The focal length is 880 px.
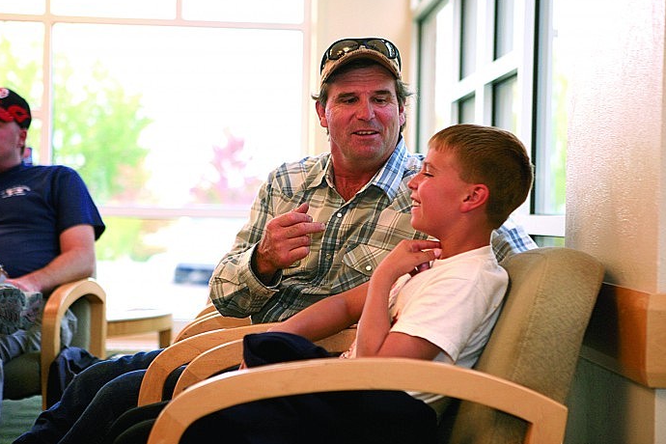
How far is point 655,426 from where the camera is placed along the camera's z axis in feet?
4.95

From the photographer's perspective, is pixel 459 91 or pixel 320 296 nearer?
pixel 320 296

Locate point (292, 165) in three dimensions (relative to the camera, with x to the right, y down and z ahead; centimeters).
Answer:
(-11, -16, 252)

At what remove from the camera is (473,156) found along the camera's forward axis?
1.70 m

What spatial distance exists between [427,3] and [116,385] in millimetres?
3773

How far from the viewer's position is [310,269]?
7.61 feet

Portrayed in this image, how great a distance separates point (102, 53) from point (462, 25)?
2.88m

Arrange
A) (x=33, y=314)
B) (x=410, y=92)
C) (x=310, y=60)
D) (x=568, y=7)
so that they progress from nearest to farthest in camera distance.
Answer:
(x=568, y=7) < (x=410, y=92) < (x=33, y=314) < (x=310, y=60)

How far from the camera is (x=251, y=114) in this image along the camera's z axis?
628cm

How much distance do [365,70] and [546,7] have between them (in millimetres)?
1027

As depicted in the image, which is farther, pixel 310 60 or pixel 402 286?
pixel 310 60

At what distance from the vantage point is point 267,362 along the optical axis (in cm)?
152

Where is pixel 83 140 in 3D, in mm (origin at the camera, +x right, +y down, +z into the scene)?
(-1753, -573, 6179)

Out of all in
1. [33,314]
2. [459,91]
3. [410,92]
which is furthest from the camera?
[459,91]

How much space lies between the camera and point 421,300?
1.59m

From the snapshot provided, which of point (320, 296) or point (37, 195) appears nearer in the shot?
point (320, 296)

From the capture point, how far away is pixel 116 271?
6265 mm

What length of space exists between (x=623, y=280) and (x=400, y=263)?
411 millimetres

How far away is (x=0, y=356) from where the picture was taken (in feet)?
9.83

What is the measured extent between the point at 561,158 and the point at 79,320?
6.23 feet

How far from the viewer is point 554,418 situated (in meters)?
1.39

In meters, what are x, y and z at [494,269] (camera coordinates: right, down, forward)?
(0.31, 0.09, 1.69)

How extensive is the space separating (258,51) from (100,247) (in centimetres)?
178
